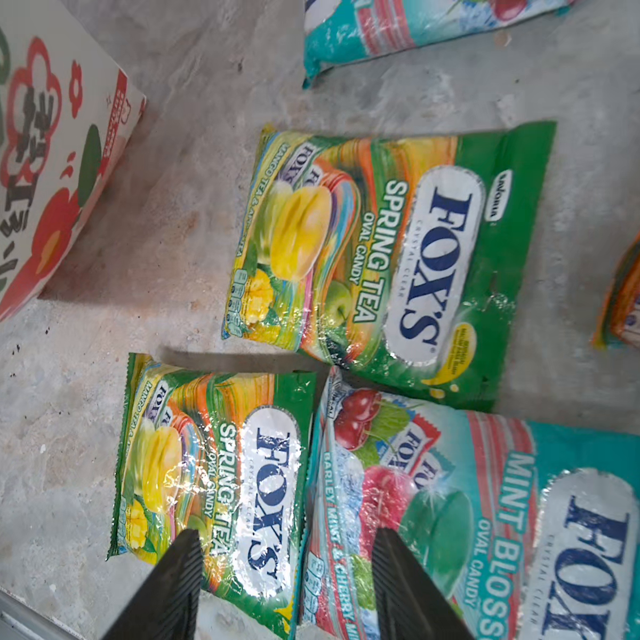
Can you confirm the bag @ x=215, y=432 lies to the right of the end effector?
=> No.
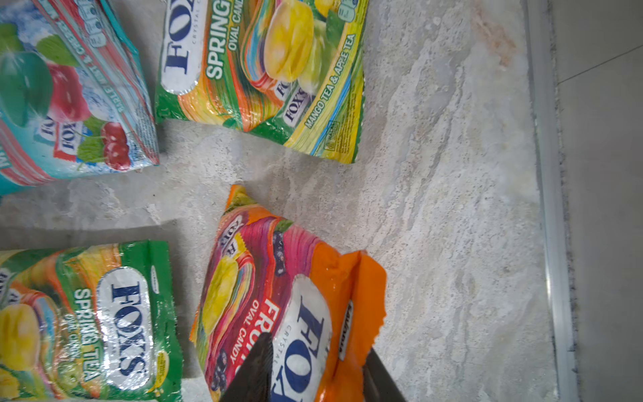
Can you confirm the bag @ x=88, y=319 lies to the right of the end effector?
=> No.
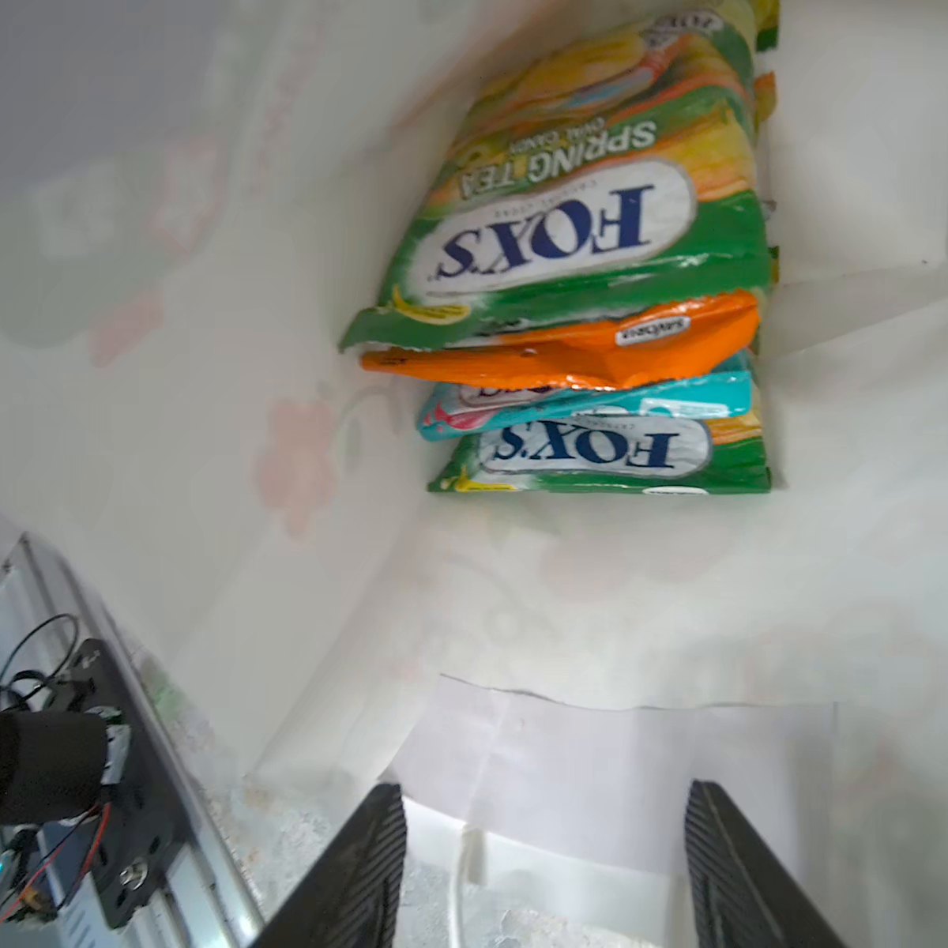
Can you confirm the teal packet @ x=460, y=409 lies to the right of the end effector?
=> No.
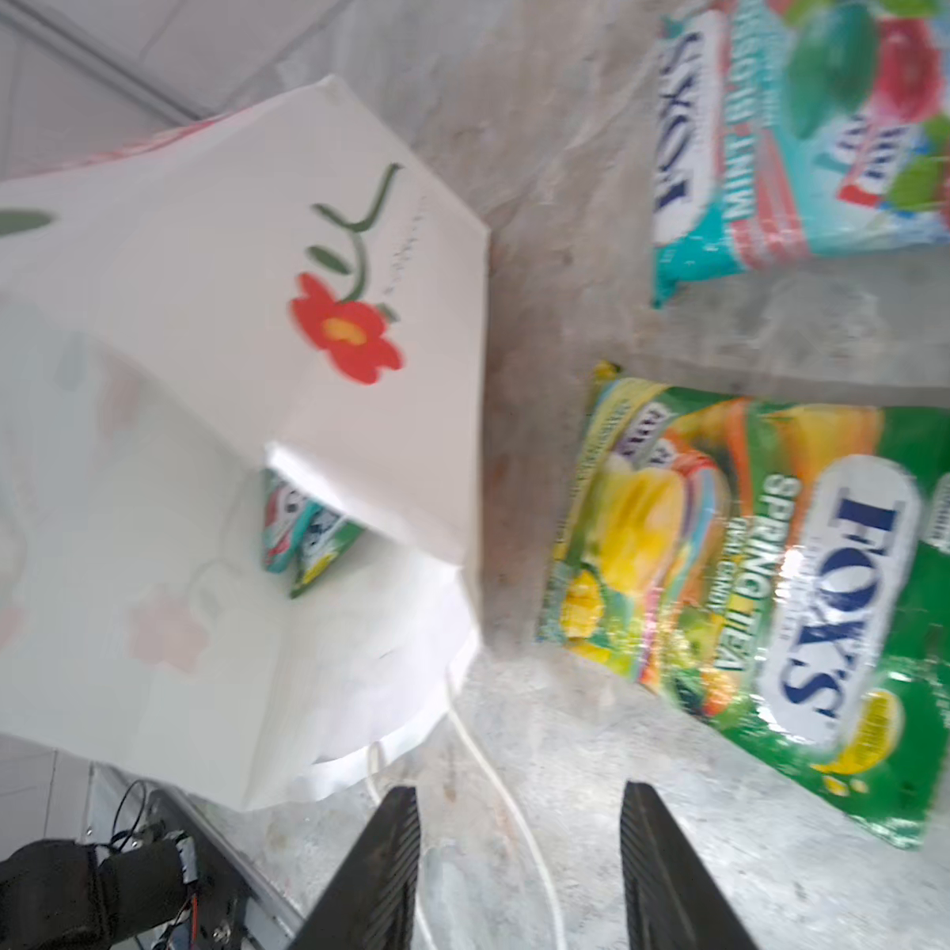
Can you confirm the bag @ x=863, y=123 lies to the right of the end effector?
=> Yes.
